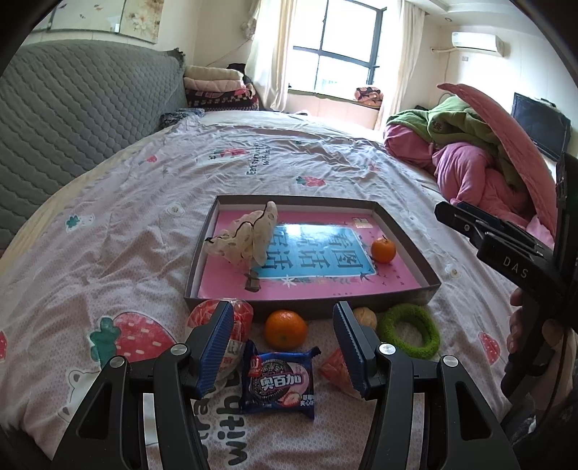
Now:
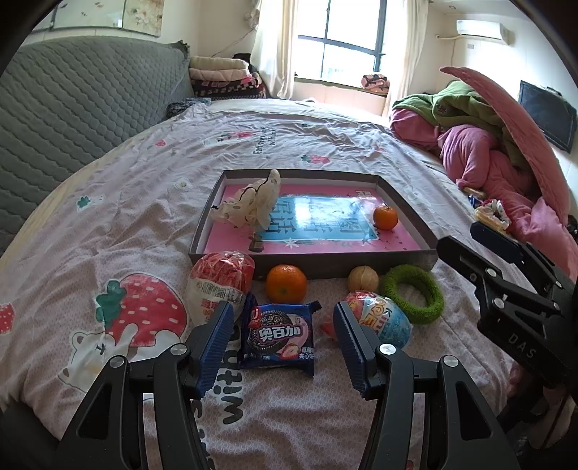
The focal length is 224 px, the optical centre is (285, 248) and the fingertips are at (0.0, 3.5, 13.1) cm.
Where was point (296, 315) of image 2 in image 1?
[296, 364]
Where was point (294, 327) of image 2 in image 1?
[295, 376]
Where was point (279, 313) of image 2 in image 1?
[279, 362]
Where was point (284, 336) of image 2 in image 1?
[285, 385]
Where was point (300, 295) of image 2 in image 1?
[299, 341]
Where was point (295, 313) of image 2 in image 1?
[296, 362]
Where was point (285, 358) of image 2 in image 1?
[287, 406]
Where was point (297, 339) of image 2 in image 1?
[298, 387]
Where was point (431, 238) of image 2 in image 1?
[428, 272]
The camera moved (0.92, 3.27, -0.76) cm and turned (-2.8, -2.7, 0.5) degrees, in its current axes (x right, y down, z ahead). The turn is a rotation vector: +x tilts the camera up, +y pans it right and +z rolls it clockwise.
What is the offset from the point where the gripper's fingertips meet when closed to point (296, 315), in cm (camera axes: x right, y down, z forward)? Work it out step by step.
Same point in image 1: (296, 364)
Lens distortion: too large to triangulate
Depth ≈ 18.2 cm
Right of the camera ≈ 0.9 cm
Down from the camera ≈ 5.7 cm
Offset = (right, down, depth) − fingertips = (0.9, 5.7, 18.2) − (0.0, 3.5, 13.1) = (0.9, 2.2, 5.1) cm
Between the fingers? no
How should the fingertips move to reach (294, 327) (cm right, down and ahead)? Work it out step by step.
Same point in image 1: (295, 376)
Lens distortion: too large to triangulate
Depth ≈ 17.6 cm
Right of the camera ≈ 0.7 cm
Down from the camera ≈ 6.6 cm
Offset = (right, down, depth) − fingertips = (0.7, 6.6, 17.6) − (0.0, 3.5, 13.1) = (0.7, 3.1, 4.5) cm
Between the fingers? no
